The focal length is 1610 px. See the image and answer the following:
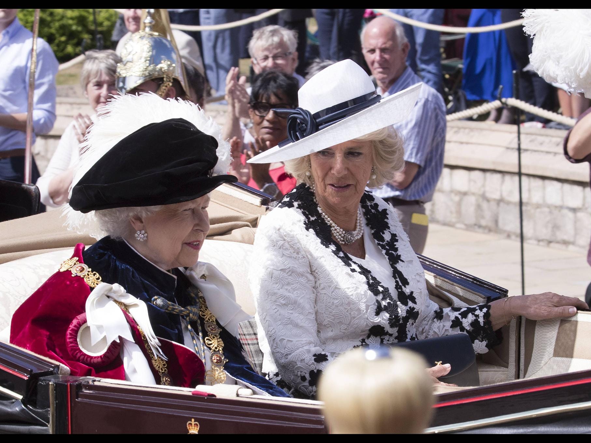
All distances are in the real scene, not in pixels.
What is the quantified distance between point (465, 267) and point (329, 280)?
7192 mm

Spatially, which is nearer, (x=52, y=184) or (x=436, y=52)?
(x=52, y=184)

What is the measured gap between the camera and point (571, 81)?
4338 millimetres

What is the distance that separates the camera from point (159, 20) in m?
8.81

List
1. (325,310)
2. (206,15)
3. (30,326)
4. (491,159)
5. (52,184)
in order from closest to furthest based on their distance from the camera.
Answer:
(30,326)
(325,310)
(52,184)
(491,159)
(206,15)

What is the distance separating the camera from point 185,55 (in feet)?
37.3

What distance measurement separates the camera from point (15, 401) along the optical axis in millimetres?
3776

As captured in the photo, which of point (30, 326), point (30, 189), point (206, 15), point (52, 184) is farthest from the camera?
point (206, 15)

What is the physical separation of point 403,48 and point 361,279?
4320mm

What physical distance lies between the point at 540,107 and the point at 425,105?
6.24 meters

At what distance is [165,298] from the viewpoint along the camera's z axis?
429cm

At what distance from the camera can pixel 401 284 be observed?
16.7 ft

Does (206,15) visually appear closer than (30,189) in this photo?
No

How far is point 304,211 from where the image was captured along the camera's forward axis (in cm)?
505

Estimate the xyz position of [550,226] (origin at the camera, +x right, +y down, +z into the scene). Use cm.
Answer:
(200, 4, 1265)

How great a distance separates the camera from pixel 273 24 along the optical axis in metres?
15.2

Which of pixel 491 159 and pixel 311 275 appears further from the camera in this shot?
pixel 491 159

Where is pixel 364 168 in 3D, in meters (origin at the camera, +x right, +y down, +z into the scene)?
(0.22, -0.17, 5.09)

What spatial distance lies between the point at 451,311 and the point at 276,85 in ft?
9.58

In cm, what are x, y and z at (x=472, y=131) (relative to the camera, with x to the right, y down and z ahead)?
(155, -79, 1411)

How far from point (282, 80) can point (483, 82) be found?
719 centimetres

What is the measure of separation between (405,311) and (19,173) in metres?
5.41

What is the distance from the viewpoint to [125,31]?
16090 mm
